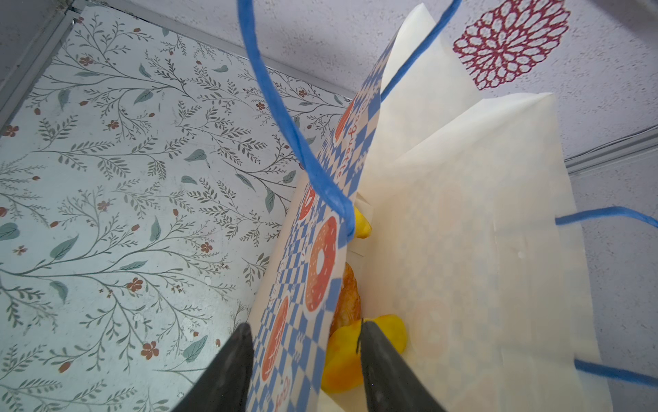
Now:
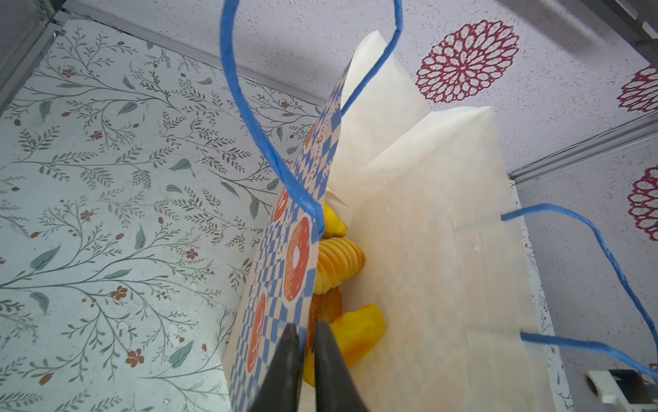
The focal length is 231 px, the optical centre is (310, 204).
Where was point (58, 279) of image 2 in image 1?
[77, 269]
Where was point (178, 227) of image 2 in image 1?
[193, 219]
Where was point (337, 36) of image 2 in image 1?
[360, 18]
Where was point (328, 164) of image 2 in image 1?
[362, 157]
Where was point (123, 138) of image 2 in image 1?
[139, 128]
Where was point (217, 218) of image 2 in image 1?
[232, 211]
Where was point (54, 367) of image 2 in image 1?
[73, 356]
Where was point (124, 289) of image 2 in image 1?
[140, 281]
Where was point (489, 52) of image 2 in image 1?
[533, 31]
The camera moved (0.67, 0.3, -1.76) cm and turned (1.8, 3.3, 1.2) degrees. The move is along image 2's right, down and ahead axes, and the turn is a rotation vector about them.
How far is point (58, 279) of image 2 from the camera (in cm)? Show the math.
In image 1: (77, 269)
Lens distortion: small
Corrected for the turn = (77, 269) rotated by (-1.8, -3.3, -1.2) degrees = (47, 287)
Disparity in x = 47 − 58 = -11 px
Pixels from centre = 47 − 310 = -263 px
Depth = (focal length × move right − pixels from centre × move ahead) / disparity = (231 × 0.67 − (-263) × (-1.76)) / (-11) = (154.77 − 462.88) / (-11) = -308.11 / (-11) = 28.0 cm
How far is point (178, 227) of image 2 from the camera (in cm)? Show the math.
In image 1: (193, 219)
Lens distortion: small
Corrected for the turn = (193, 219) rotated by (-1.8, -3.3, -1.2) degrees = (176, 230)
Disparity in y = 230 − 227 = 3 px, too small to triangulate
Depth by eye ≈ 33.9 cm
